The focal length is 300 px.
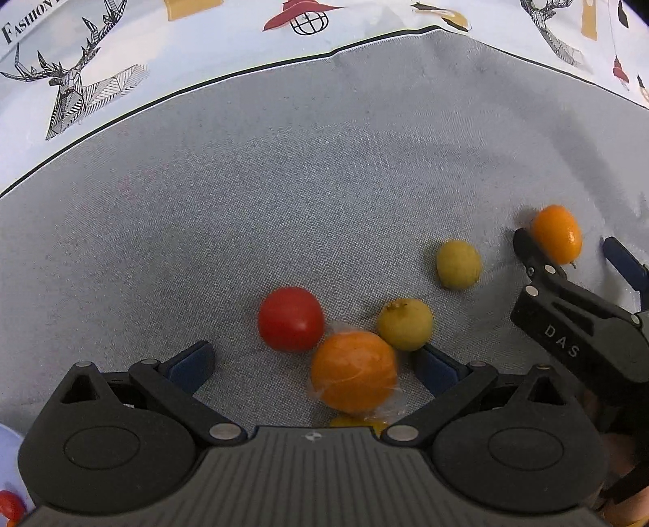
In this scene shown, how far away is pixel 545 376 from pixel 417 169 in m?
0.131

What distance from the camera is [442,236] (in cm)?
15.4

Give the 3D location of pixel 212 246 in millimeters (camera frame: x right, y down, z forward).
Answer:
(-55, -13, 154)

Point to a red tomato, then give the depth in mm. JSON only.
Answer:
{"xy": [291, 318], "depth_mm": 127}

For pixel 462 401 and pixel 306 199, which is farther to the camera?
pixel 306 199

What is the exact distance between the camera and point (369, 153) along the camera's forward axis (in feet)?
0.543

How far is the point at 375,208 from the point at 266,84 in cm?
12.0

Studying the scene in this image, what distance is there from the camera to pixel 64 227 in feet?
0.516

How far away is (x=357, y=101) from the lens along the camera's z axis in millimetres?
175

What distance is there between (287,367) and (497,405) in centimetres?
9.6

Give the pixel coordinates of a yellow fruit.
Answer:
(357, 424)

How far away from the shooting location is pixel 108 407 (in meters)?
0.058

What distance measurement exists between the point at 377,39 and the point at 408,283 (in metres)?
0.195

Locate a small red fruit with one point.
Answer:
(9, 503)

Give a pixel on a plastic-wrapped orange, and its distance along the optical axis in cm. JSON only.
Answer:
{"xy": [354, 378], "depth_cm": 11.3}

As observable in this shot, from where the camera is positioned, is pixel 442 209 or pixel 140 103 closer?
pixel 442 209

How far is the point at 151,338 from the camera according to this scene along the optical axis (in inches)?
5.58

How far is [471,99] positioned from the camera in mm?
174

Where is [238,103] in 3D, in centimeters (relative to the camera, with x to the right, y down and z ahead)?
(-5.3, -11.4, 17.8)

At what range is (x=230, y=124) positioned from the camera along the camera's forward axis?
17.3cm

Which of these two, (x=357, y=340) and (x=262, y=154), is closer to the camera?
(x=357, y=340)
